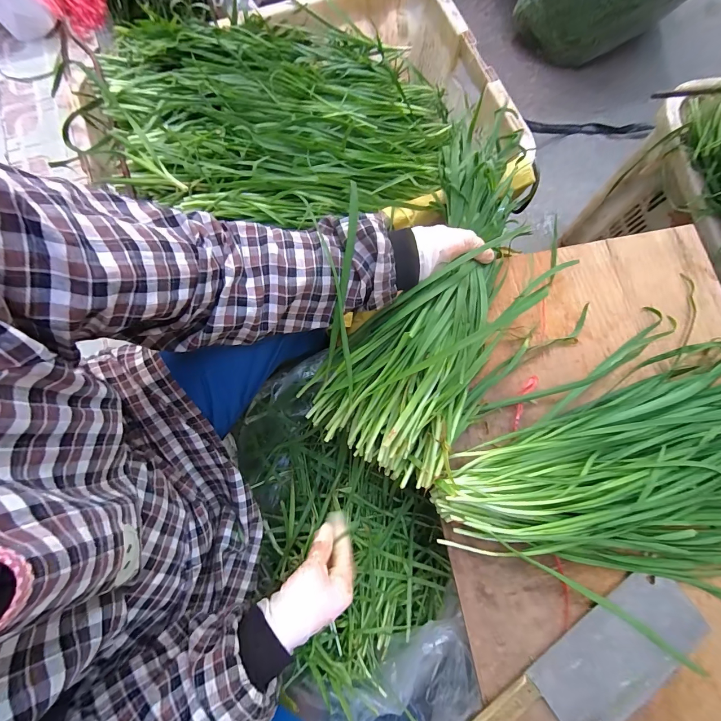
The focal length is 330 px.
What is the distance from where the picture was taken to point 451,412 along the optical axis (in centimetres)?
35.5

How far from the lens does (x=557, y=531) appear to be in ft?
1.129

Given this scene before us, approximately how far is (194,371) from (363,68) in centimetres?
59.9

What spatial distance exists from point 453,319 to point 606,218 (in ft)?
1.856

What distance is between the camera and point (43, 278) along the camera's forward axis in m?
0.189

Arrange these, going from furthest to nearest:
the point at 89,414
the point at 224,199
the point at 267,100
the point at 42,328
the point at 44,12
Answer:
the point at 44,12 > the point at 267,100 > the point at 224,199 > the point at 89,414 > the point at 42,328

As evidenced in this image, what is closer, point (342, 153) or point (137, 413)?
point (137, 413)

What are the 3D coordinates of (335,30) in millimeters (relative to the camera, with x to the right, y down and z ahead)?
(-45, -593, 590)

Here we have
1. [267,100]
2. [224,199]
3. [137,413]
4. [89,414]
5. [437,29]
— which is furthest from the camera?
[437,29]

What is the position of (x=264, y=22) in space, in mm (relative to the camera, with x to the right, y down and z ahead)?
(-163, -576, 559)

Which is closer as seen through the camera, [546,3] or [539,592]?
[539,592]

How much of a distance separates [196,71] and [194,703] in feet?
2.482

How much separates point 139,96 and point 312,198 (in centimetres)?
28.2

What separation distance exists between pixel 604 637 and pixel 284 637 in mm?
354

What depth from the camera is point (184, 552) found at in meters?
0.346

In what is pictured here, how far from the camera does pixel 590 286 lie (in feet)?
1.442

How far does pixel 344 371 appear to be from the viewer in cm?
39.4

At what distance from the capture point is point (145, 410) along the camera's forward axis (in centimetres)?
36.9

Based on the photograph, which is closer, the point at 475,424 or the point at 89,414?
the point at 89,414

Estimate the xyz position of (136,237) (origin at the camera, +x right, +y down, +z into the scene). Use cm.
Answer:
(-15.9, -8.8, 23.3)

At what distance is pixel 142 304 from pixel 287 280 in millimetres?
123

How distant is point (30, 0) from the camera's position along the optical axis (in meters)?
0.760

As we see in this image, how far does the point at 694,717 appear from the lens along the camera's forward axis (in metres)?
0.346
